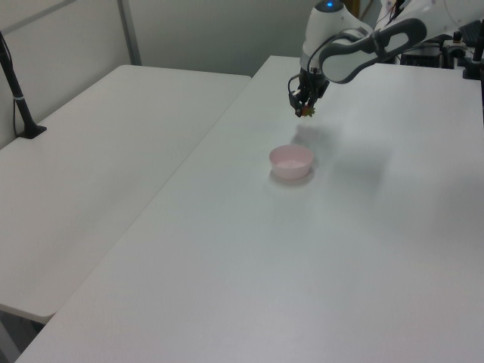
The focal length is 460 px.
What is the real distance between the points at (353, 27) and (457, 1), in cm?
25.8
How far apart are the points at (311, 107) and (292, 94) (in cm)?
12.4
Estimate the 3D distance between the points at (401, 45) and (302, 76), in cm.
32.9
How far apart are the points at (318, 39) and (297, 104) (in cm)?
22.2
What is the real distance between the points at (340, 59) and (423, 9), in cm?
19.8
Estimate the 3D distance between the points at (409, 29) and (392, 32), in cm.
3.4
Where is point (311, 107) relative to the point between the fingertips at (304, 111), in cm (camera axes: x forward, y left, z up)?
-0.2, -2.0, 1.1
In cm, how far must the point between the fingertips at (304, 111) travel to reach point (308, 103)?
2.7
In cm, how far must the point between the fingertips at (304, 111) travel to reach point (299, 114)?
3.1
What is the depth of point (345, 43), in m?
1.072
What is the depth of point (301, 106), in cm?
134.6
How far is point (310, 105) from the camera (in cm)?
140.0
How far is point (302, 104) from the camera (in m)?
1.343
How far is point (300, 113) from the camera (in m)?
1.376
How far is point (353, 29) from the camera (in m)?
1.118
